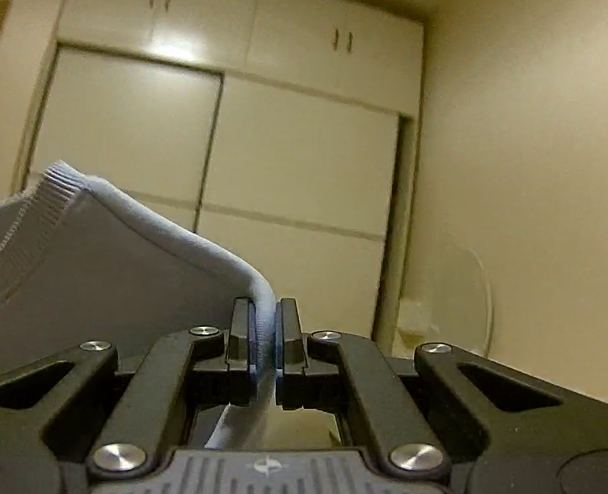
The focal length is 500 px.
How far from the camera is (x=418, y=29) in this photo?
2.393m

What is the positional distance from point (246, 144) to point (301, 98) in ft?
1.104

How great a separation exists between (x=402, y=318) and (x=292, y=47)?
1.301 metres

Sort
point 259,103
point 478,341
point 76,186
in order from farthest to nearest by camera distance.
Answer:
point 259,103 → point 478,341 → point 76,186

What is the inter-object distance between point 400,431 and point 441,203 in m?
2.034

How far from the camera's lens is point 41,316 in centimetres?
12.7

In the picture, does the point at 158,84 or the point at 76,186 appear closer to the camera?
the point at 76,186

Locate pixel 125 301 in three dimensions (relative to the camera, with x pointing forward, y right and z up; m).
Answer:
(0.130, -0.048, -0.015)

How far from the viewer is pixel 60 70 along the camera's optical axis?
1873mm

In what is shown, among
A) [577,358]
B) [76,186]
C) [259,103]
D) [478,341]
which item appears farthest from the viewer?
[259,103]

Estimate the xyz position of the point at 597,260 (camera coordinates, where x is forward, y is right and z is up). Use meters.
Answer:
(1.226, 0.811, -0.052)

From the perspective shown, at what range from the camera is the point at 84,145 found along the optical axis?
190.1 cm

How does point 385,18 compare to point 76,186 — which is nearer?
point 76,186

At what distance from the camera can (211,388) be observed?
0.303 ft

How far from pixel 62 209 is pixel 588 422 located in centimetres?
12.8

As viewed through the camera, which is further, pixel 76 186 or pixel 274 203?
pixel 274 203

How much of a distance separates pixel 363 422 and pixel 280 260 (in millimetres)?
2061

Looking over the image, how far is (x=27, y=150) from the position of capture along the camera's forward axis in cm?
189.0

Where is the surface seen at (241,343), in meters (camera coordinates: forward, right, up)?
(0.103, -0.013, -0.020)

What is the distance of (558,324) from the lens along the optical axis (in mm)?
1313

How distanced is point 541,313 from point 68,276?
1.497 m

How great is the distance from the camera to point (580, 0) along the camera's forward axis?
1356 mm

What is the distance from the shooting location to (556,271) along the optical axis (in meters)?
1.369
